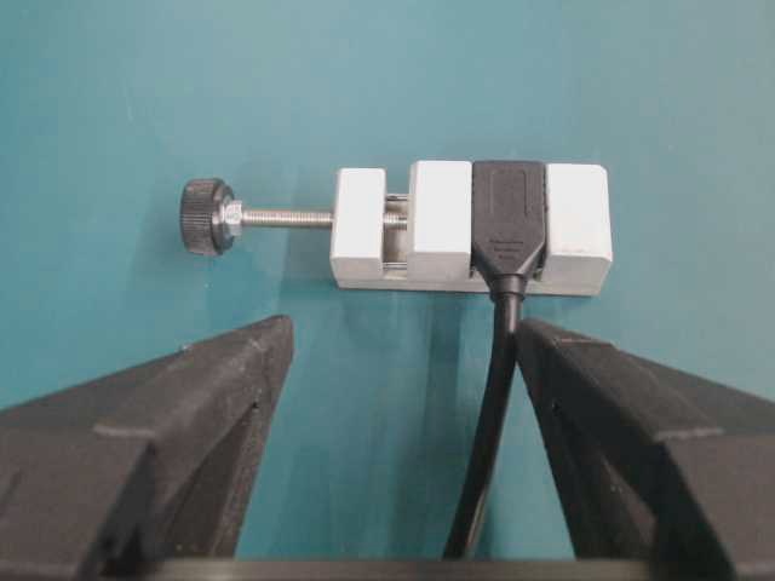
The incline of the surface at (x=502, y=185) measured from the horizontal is 3°.
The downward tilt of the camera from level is 64°.
